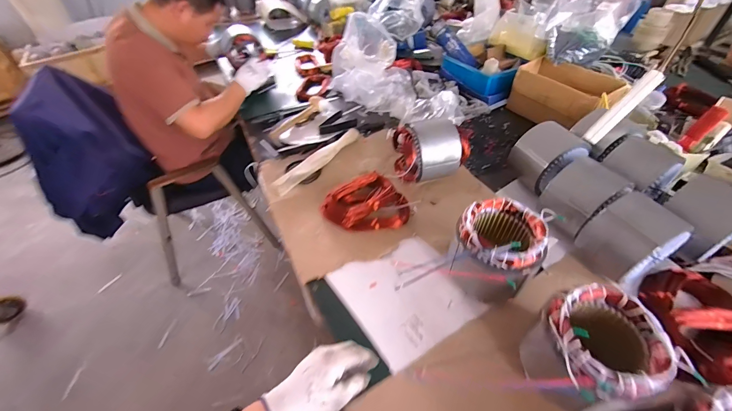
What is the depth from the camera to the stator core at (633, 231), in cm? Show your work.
Opposite edges: (593, 269), (665, 208)
Real span parallel to the image plane ~ 18.7 cm
Span in the image = sqrt((665 - 593)**2 + (269 - 208)**2) = 94 px
Focal length ~ 310 px
Distance from the camera = focal length * real span / span in the image = 310 * 18.7 / 94 = 61.7 cm
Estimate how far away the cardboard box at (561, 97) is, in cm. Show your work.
Opposite edges: (518, 67), (621, 98)
Real span parallel to the image plane ~ 34.2 cm
Span in the image = sqrt((621 - 518)**2 + (98 - 67)**2) = 108 px
Distance from the camera = focal length * real span / span in the image = 310 * 34.2 / 108 = 98.2 cm
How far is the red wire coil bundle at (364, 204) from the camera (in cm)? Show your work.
Opposite edges: (320, 209), (409, 203)
Real span parallel to the image plane ~ 22.3 cm
Span in the image = sqrt((409 - 320)**2 + (209 - 203)**2) = 89 px
Distance from the camera = focal length * real span / span in the image = 310 * 22.3 / 89 = 77.7 cm
